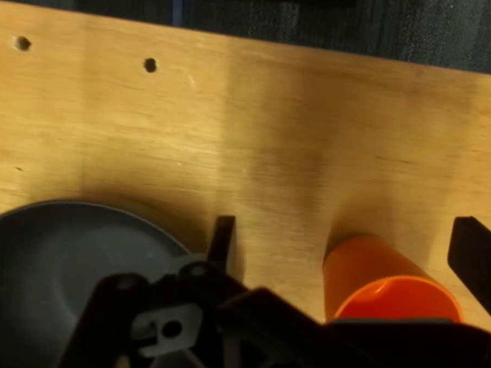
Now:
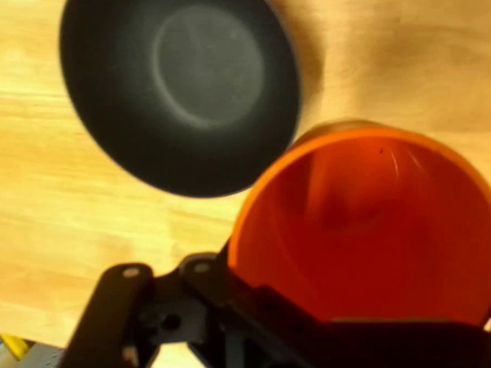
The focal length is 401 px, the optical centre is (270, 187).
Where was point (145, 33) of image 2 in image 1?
[48, 249]
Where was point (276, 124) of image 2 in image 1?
hidden
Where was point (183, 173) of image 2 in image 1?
out of view
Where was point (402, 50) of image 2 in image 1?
[314, 273]
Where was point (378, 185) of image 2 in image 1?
out of view
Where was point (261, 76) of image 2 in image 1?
hidden
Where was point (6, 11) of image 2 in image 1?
out of view
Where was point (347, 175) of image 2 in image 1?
out of view
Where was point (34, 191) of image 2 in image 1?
out of view
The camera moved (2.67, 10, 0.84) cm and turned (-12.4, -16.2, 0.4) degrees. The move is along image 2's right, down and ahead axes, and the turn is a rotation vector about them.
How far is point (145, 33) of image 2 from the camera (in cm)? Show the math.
Match in image 1: (48, 249)
Lens distortion: small
Without the rotation = (48, 249) rotated by (12.4, 16.2, -0.4) degrees = (181, 160)
Parallax in y = 160 − 33 = 127 px
Pixels from centre = 160 − 187 = -27 px
Depth = (focal length × move down − pixels from centre × move ahead) ÷ parallax = (401 × 10 − (-27) × 0.84) ÷ 127 = (4010 − (-22.68)) ÷ 127 = 4032.68 ÷ 127 = 31.8 cm
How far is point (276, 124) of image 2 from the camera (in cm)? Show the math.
Match in image 1: hidden, so can't triangulate
Estimated depth ≈ 30.7 cm
